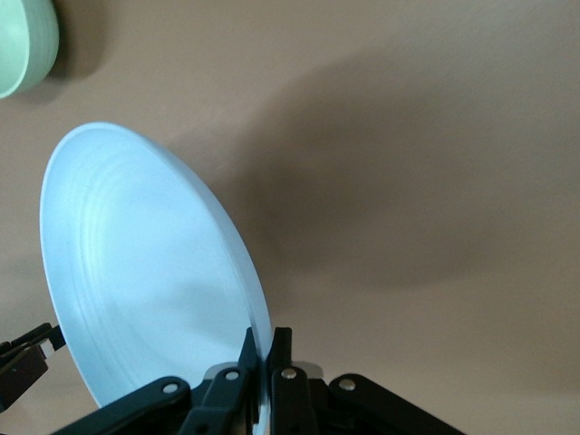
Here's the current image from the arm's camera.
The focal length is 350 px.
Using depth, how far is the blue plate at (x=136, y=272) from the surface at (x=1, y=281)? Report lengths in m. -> 0.419 m
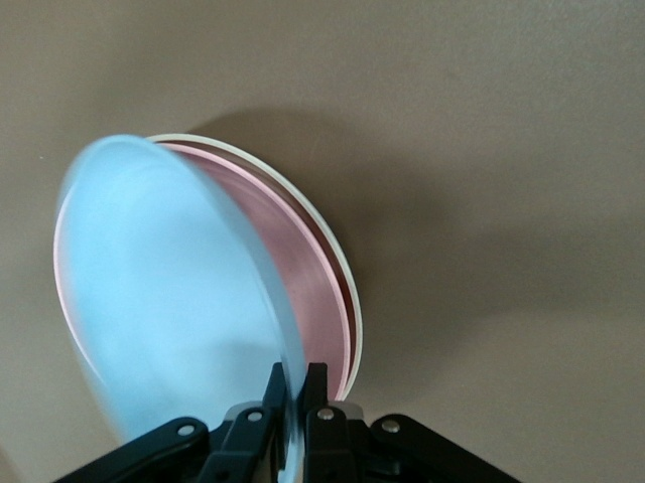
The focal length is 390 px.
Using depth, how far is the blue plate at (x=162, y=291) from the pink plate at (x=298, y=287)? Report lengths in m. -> 0.075 m
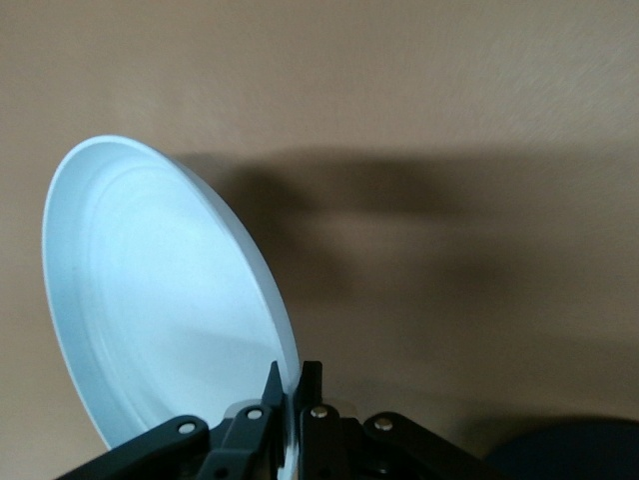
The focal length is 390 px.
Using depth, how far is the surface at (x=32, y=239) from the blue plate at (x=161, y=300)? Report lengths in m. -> 0.220 m
